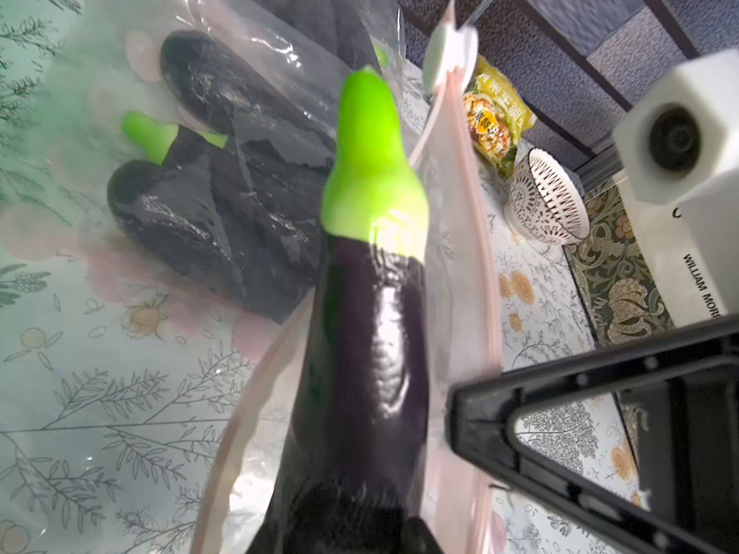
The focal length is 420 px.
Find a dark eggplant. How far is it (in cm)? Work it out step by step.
Pixel: (216, 85)
Edge pixels: (221, 132), (261, 77)
Size in the image = sqrt((261 - 221)^2 + (132 - 77)^2) = 68 px
Actual size: about 4.3 cm
Distance from the camera = focal length * actual size / size in the image = 420 * 4.3 / 68 = 26.6 cm
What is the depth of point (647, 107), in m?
0.13
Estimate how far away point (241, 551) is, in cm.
17.4
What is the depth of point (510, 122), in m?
0.50
